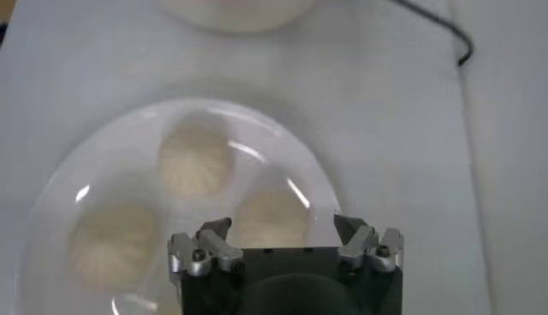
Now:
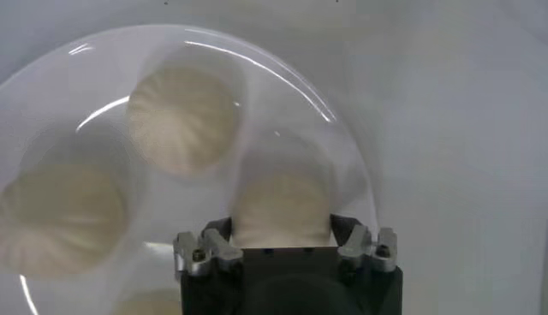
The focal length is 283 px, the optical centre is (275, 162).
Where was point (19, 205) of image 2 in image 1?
[92, 227]
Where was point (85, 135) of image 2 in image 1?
[127, 180]
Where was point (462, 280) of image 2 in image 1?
[421, 262]
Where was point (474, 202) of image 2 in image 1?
[419, 200]
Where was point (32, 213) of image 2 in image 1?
[102, 232]
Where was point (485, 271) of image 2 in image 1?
[437, 253]
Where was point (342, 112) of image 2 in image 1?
[310, 145]
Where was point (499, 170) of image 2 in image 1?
[433, 175]
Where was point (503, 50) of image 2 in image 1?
[419, 91]
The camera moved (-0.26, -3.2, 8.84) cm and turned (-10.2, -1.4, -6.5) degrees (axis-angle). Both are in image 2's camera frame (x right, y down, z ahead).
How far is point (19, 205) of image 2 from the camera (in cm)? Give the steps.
In image 1: (92, 227)
Lens distortion: small
Corrected for the turn = (92, 227) rotated by (10.2, 1.4, 6.5) degrees = (102, 155)
Parallax in x = 102 − 19 = 83 px
Pixels from centre = 102 − 275 = -173 px
Depth = (focal length × move right − pixels from centre × move ahead) ÷ parallax = (283 × (-0.26) − (-173) × 8.84) ÷ 83 = (-73.58 − (-1529.32)) ÷ 83 = 1455.74 ÷ 83 = 17.5 cm
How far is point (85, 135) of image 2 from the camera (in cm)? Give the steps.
In image 1: (127, 180)
Lens distortion: small
Corrected for the turn = (127, 180) rotated by (10.2, 1.4, 6.5) degrees = (136, 113)
Parallax in x = 136 − 85 = 51 px
Pixels from centre = 136 − 275 = -139 px
Depth = (focal length × move right − pixels from centre × move ahead) ÷ parallax = (283 × (-0.26) − (-139) × 8.84) ÷ 51 = (-73.58 − (-1228.76)) ÷ 51 = 1155.18 ÷ 51 = 22.7 cm
